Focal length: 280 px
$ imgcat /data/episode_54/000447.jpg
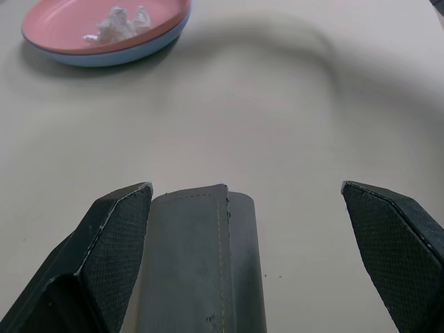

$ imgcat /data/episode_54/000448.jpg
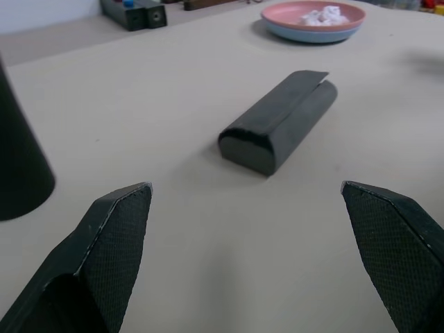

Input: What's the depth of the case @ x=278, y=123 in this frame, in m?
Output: 0.23 m
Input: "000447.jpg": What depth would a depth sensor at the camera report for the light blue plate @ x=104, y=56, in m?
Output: 0.27 m
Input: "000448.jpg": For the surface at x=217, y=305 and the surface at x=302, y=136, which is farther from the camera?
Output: The surface at x=302, y=136
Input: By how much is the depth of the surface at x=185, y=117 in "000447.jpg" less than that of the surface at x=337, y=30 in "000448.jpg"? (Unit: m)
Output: 0.22 m
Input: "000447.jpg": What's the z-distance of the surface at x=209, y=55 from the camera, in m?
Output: 0.29 m
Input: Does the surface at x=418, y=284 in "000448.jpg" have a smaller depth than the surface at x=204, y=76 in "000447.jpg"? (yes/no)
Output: Yes
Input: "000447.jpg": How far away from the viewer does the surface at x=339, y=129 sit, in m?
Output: 0.22 m
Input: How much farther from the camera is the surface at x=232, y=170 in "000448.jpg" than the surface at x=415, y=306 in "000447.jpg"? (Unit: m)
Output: 0.18 m
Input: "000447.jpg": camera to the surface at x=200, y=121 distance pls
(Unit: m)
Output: 0.23 m
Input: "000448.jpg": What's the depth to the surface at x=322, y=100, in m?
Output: 0.29 m
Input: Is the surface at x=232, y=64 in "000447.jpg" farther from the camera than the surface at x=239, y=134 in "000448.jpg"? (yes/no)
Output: Yes
